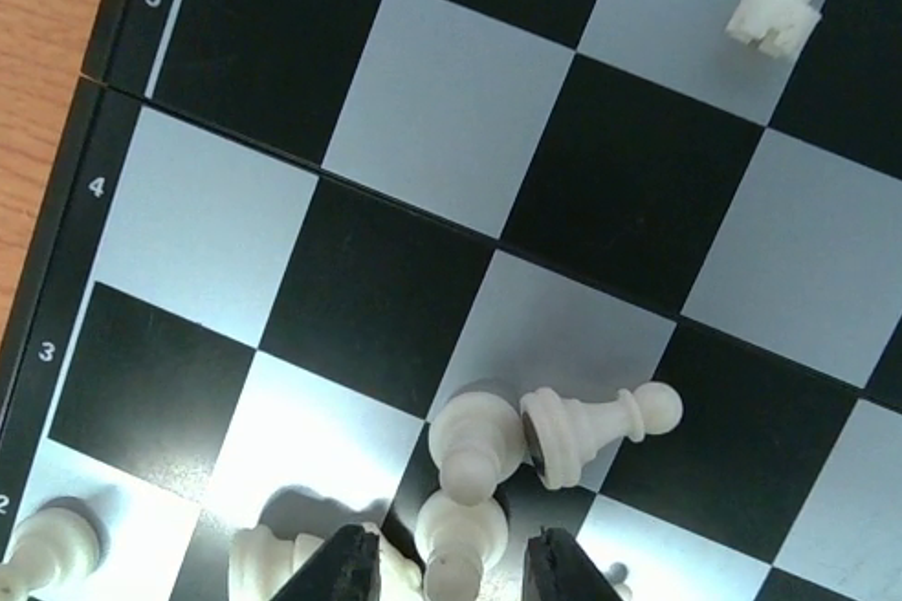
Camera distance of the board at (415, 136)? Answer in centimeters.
11.6 centimeters.
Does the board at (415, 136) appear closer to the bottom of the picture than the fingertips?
No.
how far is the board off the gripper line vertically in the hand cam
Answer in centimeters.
Up: 4.4 centimeters.
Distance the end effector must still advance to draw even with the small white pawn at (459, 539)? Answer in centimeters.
1.3 centimeters.
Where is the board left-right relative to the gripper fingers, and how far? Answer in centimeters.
Left: 0.8 centimeters.
